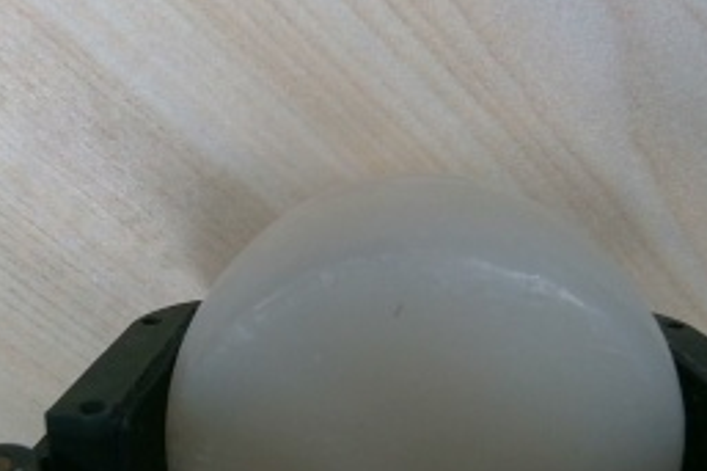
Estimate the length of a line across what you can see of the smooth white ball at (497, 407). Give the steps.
True span ~ 6.3 cm
Edges: (169, 407), (680, 407)
Span in pixels = 680 - 169 = 511 px
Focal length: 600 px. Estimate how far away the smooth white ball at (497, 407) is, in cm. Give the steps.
Distance from the camera = focal length * true span / span in pixels = 600 * 6.3 / 511 = 7.4 cm
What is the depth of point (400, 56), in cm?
10.3
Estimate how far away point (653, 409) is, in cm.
7.1
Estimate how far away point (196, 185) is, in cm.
11.1
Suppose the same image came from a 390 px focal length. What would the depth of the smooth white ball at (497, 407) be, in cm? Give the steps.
Distance from the camera = focal length * true span / span in pixels = 390 * 6.3 / 511 = 4.8 cm
